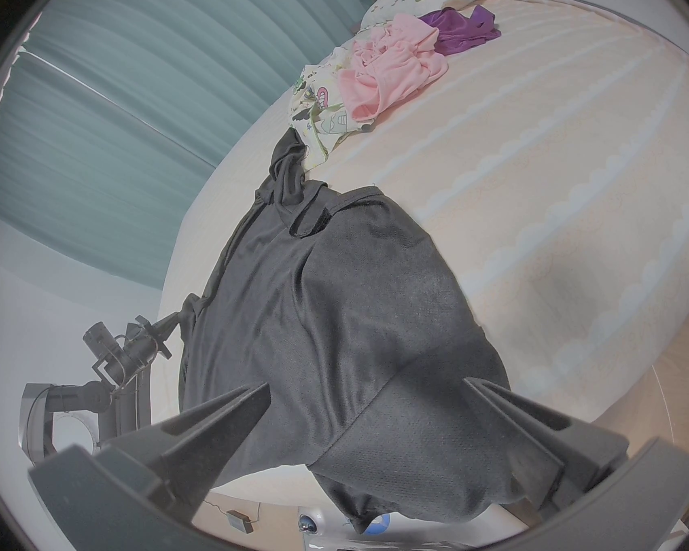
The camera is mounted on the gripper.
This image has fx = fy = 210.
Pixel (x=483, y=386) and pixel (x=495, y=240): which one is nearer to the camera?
pixel (x=483, y=386)

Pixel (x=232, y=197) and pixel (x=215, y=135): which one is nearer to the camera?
pixel (x=232, y=197)

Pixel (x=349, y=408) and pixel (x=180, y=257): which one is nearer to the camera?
pixel (x=349, y=408)

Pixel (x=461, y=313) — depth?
approximately 122 mm

